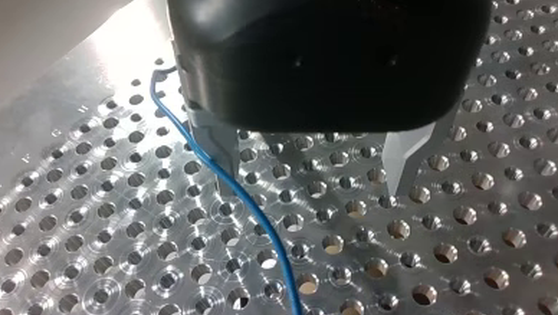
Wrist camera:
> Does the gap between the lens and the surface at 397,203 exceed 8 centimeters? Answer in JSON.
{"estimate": true}
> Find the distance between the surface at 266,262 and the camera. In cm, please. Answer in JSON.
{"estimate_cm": 18.3}
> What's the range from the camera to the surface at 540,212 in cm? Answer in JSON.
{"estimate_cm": 18.1}
